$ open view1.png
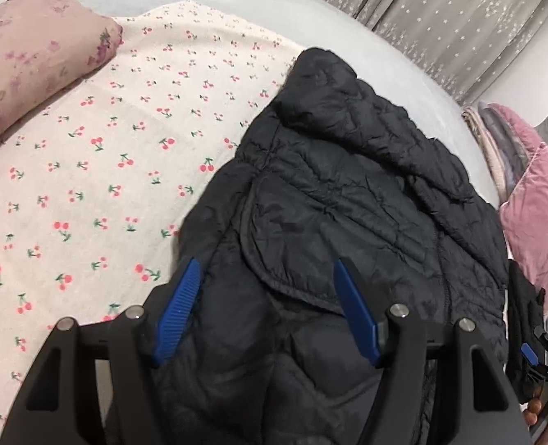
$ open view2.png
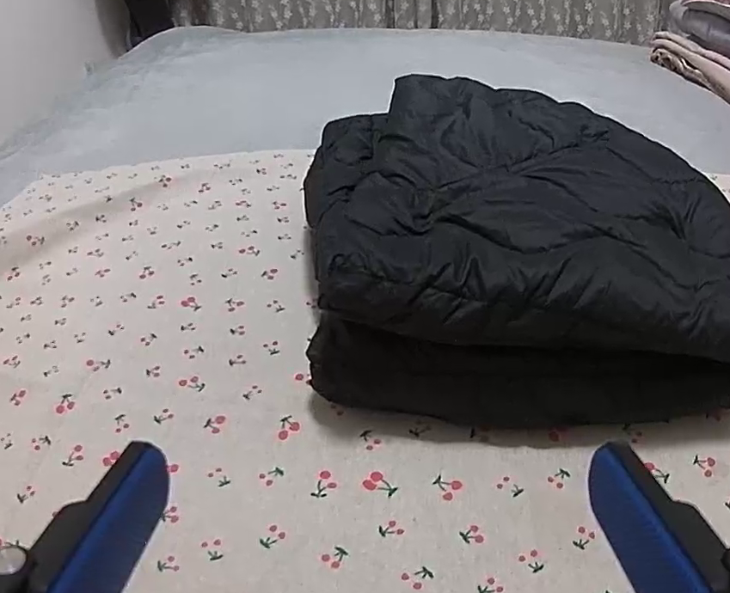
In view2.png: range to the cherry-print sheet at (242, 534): 23.9 centimetres
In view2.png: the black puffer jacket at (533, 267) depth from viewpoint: 24.7 centimetres
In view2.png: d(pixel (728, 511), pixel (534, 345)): 15.2 centimetres
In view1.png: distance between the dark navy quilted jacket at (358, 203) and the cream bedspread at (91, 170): 25.0 centimetres
